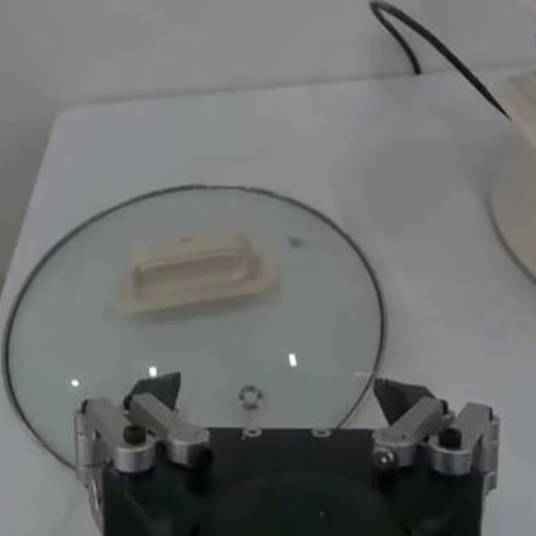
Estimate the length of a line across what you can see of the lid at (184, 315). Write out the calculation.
True size ≈ 27.5 cm
Edge pixels: (6, 340), (378, 290)
Size in pixels = √((378 - 6)² + (340 - 290)²) = 375 px
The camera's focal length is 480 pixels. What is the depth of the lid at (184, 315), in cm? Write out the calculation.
Depth = focal length × true size / size in pixels = 480 × 27.5 / 375 = 35.2 cm
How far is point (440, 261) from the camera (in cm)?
39.2
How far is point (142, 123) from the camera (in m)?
0.543
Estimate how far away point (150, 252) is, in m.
0.318
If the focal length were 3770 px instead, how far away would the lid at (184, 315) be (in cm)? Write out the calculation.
Depth = focal length × true size / size in pixels = 3770 × 27.5 / 375 = 276.5 cm
